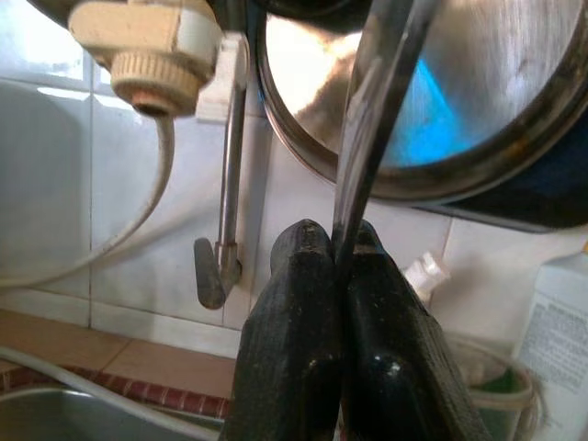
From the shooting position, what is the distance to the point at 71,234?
0.420m

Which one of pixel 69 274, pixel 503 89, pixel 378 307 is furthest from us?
pixel 69 274

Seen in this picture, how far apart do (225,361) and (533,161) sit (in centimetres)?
36.8

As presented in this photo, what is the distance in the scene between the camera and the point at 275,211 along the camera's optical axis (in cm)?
38.8

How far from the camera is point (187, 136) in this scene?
382 mm

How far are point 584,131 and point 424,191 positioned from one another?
5.04 inches

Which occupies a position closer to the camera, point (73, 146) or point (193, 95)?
point (193, 95)

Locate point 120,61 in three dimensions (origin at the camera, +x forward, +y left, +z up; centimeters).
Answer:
(16.8, 7.9, 7.0)

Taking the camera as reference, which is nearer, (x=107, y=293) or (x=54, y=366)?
(x=54, y=366)

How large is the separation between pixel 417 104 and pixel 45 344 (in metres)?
0.451

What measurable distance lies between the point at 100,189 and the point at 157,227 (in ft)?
0.244

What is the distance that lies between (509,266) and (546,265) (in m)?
0.053

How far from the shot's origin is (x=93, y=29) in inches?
6.48

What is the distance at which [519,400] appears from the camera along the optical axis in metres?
0.306

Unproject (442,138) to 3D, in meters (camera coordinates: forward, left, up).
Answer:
(0.273, -0.109, 0.056)

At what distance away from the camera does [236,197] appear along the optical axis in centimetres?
36.4

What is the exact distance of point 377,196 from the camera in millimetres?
330

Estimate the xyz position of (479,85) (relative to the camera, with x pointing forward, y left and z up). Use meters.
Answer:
(0.257, -0.128, 0.090)

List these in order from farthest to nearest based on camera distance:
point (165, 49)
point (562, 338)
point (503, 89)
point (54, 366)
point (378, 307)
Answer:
point (54, 366) > point (562, 338) > point (503, 89) > point (165, 49) > point (378, 307)

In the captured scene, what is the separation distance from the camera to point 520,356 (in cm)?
33.8

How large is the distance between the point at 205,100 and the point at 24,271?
407mm

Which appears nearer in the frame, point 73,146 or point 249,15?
point 249,15

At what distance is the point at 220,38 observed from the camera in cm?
16.2
